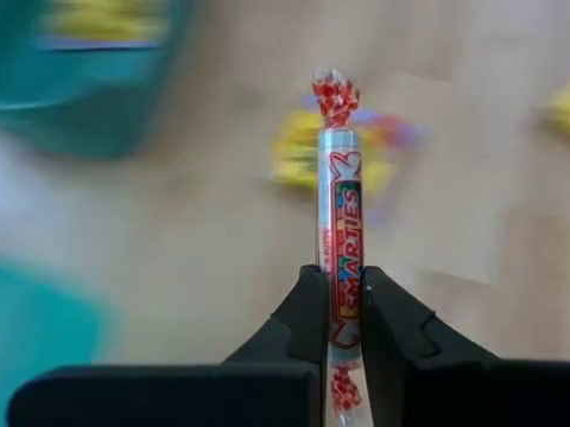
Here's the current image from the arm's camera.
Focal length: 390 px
Tell me how far into the scene pixel x=21, y=116 sits, measured from the camera. Roughly is fine.
Answer:
As far as I can tell, pixel x=21, y=116 is 22 cm from the camera.
When you look at this picture and think about how far things are from the camera, which would you say is nearer, pixel x=492, y=227 or the pinkish-tan candy stick at pixel x=341, y=225?
Answer:
In the comparison between pixel x=492, y=227 and the pinkish-tan candy stick at pixel x=341, y=225, the closer to the camera is the pinkish-tan candy stick at pixel x=341, y=225.
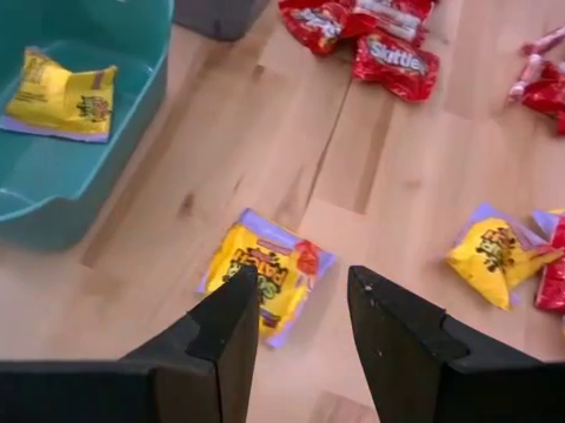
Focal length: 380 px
Tell me how far into the scene pixel x=400, y=33 sits, measured from the camera. Roughly is fine.
Answer:
As far as I can tell, pixel x=400, y=33 is 36 cm from the camera.
When you look at this picture and think about how far things are from the camera, which would you say is nearer, pixel x=441, y=162 or the yellow packet at pixel x=61, y=96?
Answer:
In the comparison between pixel x=441, y=162 and the yellow packet at pixel x=61, y=96, the closer to the camera is the yellow packet at pixel x=61, y=96.
